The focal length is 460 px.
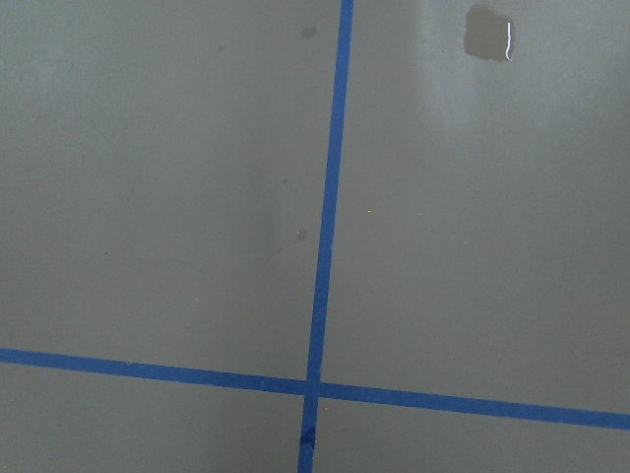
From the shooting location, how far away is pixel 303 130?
353mm

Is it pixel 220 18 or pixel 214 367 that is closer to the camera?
pixel 214 367

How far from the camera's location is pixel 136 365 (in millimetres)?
330

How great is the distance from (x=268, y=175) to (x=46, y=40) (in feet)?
0.73

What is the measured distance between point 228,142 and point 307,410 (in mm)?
207

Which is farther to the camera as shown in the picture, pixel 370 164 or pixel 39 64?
pixel 39 64

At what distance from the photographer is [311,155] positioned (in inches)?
13.74

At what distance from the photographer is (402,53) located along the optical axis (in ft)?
1.18

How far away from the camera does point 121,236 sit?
1.137ft

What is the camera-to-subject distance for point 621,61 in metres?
0.35

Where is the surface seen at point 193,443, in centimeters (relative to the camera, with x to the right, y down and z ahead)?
(-8.5, 14.3, 31.8)

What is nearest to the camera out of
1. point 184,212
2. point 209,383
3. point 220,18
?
point 209,383

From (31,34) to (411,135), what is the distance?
0.33 metres

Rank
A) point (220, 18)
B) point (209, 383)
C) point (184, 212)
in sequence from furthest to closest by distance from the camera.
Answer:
point (220, 18) → point (184, 212) → point (209, 383)

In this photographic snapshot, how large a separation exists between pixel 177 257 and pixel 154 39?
18.2 centimetres

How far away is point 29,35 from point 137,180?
16.3 cm

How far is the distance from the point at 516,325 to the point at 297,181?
0.19 metres

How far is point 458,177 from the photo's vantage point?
34.0 cm

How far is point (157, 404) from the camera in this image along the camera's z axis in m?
0.32

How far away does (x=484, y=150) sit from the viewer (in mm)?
342

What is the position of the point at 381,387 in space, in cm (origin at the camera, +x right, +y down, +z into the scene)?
(4.6, 10.4, 31.8)

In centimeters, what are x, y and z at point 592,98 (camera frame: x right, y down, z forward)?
(20.9, -10.6, 34.4)

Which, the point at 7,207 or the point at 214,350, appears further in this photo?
the point at 7,207
